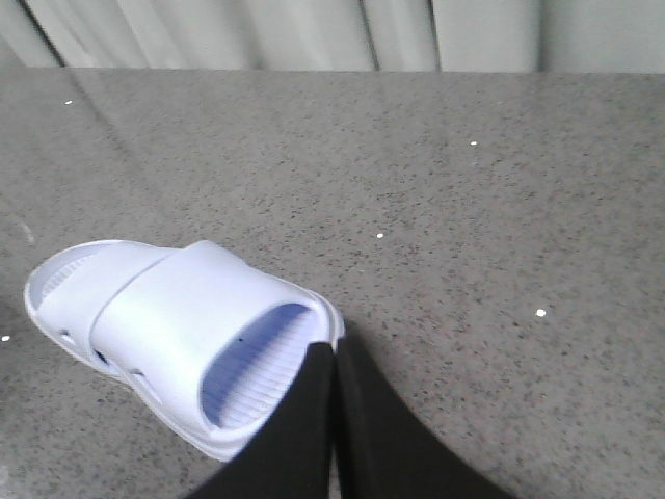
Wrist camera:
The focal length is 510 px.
what depth is the spot at (4, 218) at
=> approximately 563 millimeters
Depth reading at the slipper @ (176, 318)?
=> approximately 254 millimeters
The spot at (461, 20) is how far from the camera?
=> approximately 479 millimeters
